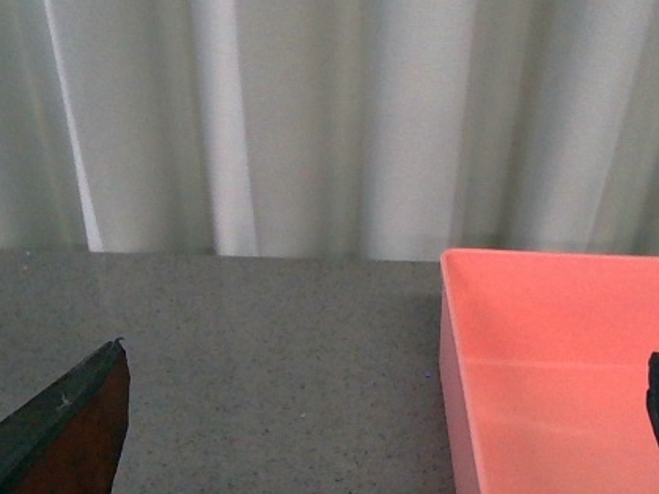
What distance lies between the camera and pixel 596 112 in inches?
22.10

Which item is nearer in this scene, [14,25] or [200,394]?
[200,394]

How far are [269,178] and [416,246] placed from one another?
172 millimetres

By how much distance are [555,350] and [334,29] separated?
13.44 inches

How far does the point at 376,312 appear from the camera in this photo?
59.1 centimetres

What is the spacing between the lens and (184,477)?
426 mm

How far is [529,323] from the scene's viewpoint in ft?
1.663

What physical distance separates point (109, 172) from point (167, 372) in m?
0.225

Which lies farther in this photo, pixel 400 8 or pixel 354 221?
pixel 354 221

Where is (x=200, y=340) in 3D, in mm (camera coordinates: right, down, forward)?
(-113, 81, 550)

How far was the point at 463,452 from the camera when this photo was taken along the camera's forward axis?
37.2 cm

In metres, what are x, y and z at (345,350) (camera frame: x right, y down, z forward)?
(0.013, 0.088, 0.542)

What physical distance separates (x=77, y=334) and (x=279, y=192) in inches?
9.07

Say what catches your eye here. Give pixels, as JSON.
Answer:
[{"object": "pink bin", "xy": [593, 387]}]

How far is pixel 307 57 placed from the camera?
568 mm

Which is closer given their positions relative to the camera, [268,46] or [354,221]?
[268,46]

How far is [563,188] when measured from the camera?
614 mm

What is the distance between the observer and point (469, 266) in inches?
18.87
